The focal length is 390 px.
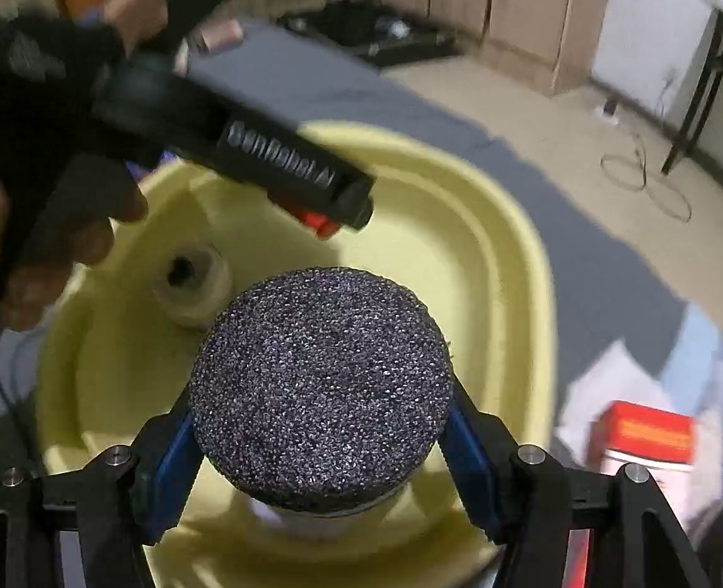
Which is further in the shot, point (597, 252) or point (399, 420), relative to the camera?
point (597, 252)

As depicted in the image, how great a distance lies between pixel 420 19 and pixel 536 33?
24.27 inches

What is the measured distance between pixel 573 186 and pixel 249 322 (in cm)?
125.4

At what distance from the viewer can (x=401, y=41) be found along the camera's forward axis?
4.436 feet

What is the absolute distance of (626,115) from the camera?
1412 mm

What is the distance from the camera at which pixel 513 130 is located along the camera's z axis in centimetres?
122.7

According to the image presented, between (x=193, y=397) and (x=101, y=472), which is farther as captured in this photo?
(x=193, y=397)

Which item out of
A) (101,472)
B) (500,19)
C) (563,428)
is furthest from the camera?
(500,19)

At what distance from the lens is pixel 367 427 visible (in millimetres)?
89

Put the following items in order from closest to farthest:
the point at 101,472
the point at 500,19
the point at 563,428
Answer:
the point at 101,472 < the point at 563,428 < the point at 500,19

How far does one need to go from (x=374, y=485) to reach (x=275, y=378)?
0.036 m

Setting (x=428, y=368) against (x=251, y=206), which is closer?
(x=428, y=368)

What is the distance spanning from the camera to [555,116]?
1.326 m

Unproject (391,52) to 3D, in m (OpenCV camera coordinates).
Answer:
(0.145, -0.981, 1.367)

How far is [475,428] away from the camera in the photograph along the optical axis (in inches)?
3.65

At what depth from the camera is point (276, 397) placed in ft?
0.301

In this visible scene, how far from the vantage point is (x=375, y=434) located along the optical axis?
8.8cm

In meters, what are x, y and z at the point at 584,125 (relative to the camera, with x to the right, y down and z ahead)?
(0.944, -0.674, 1.304)

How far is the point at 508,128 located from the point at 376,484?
1421 mm

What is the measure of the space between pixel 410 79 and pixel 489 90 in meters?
0.341

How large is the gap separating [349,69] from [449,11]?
4.939ft

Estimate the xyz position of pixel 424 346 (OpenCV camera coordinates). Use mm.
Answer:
(17, 14, 100)

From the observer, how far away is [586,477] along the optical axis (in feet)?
0.253
